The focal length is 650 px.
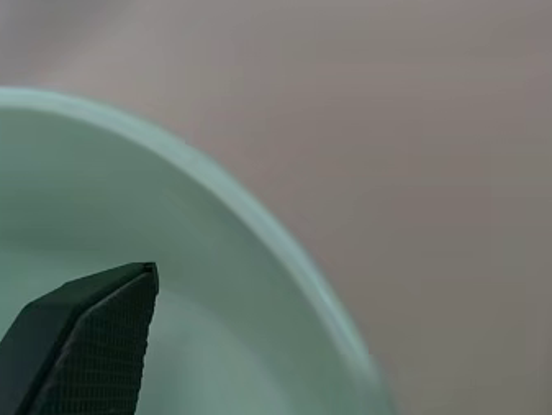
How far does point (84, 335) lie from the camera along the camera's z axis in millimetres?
74

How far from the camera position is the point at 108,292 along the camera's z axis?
87 mm

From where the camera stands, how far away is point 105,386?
3.15 inches

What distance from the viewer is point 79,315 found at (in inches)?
3.03

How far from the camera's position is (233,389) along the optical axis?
4.96 inches

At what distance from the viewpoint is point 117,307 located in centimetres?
8.6

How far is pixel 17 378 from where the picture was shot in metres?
0.07
